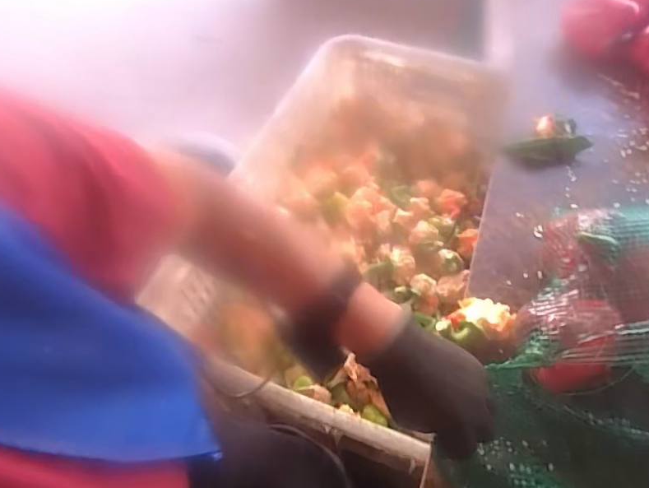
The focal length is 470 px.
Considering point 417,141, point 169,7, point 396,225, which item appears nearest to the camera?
point 396,225

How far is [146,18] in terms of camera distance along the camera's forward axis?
5.065 ft

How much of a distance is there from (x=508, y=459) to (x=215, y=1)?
4.801ft

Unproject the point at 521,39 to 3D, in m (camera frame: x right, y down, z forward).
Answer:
(0.517, -0.531, 1.226)

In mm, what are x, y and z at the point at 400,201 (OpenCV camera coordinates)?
(114, -63, 698)

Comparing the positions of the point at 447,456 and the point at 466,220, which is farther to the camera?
the point at 466,220

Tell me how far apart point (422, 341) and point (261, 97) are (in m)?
1.404

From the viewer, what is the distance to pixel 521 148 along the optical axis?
600 millimetres

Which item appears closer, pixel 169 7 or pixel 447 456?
pixel 447 456

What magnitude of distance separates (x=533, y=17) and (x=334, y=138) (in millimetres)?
683

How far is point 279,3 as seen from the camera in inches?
58.70

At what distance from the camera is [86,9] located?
1.514m

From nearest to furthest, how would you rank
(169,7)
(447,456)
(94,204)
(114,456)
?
(114,456)
(94,204)
(447,456)
(169,7)

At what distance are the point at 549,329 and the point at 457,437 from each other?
0.424ft

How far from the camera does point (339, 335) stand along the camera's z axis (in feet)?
1.227

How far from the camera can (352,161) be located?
0.760m

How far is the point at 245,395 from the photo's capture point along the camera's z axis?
491 millimetres

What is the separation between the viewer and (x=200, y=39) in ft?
5.012

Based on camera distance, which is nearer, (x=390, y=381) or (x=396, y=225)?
(x=390, y=381)

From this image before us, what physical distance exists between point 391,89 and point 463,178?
0.821ft

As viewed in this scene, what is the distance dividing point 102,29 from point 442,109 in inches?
47.46

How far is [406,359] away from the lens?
0.374m

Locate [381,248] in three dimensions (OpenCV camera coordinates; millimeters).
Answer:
(80, 8, 654)
